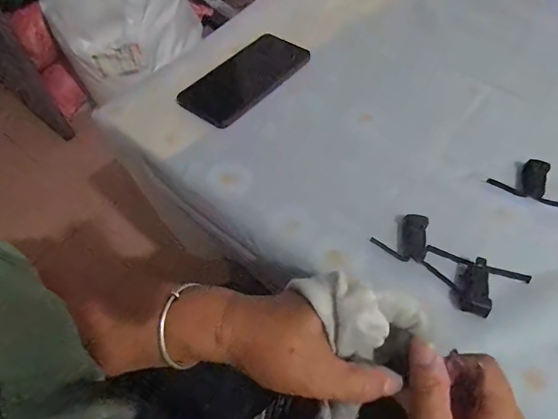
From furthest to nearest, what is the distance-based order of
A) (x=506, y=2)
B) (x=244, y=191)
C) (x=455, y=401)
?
1. (x=506, y=2)
2. (x=244, y=191)
3. (x=455, y=401)

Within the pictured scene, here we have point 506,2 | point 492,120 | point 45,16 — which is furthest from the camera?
point 45,16

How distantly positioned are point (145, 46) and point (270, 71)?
0.64 m

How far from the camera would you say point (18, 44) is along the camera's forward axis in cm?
103.3

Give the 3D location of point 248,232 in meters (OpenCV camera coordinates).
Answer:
(-0.029, 0.021, 0.371)

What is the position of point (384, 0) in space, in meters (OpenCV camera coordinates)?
(0.146, -0.287, 0.545)

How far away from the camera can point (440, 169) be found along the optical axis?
400mm

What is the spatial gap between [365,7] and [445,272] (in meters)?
0.39

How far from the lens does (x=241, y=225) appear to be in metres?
0.37

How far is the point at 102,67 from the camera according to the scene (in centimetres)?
96.8

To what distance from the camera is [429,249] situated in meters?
0.35

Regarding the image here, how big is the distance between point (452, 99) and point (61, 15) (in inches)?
38.62

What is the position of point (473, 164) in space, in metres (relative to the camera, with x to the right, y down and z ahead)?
(0.198, -0.045, 0.402)

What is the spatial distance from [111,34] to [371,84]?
745 mm

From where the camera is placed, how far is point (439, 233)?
35.6 centimetres

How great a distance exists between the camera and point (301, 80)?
1.576ft

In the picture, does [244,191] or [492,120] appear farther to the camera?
[492,120]

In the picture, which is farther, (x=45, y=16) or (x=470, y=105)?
(x=45, y=16)

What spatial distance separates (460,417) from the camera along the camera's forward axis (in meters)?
0.22

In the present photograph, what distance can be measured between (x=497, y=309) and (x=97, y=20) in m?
1.04

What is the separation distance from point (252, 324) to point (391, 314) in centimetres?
8.5

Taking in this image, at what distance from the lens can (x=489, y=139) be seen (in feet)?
1.38

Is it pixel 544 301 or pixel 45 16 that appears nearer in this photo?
pixel 544 301
